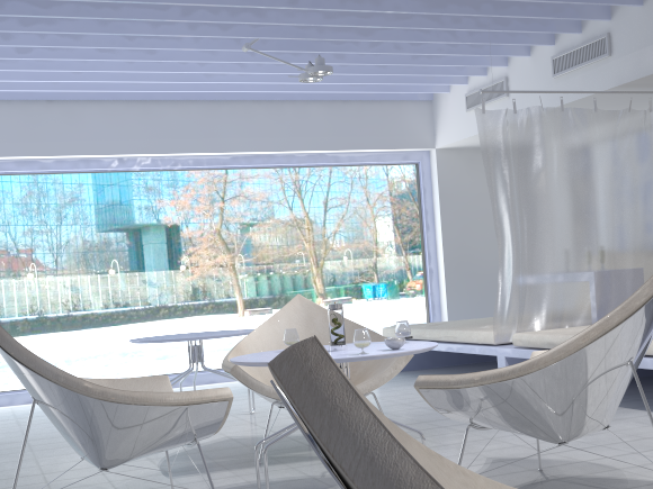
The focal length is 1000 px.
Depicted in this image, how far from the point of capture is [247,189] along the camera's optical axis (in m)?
10.7

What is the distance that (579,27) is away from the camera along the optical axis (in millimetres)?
7163

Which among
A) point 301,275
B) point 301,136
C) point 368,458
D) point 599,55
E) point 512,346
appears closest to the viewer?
point 368,458

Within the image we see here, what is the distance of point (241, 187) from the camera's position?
1067 centimetres

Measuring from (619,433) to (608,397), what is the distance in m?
1.39

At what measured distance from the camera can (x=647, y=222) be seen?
6.84m

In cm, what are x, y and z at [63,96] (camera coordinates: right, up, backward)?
(-213, 120, -835)

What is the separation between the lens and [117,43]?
266 inches

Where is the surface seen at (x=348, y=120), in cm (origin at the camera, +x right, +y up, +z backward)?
(20, 112, -920)

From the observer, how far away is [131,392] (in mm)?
3312

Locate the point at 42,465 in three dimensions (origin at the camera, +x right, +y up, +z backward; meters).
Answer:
(-1.42, -1.11, -5.00)

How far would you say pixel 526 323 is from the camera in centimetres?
653

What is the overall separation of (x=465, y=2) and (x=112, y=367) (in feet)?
18.0

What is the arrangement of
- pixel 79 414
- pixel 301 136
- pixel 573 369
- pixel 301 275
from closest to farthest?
pixel 573 369
pixel 79 414
pixel 301 136
pixel 301 275

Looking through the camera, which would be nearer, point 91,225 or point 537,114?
point 537,114

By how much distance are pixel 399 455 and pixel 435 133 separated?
29.2 feet

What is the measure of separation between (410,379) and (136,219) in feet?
12.5

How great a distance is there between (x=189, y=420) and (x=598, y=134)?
4.29 meters

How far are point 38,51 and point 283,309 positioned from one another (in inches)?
115

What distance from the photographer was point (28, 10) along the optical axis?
591cm

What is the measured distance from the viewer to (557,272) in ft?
21.6

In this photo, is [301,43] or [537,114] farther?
[301,43]

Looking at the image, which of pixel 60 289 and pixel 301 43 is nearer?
pixel 301 43
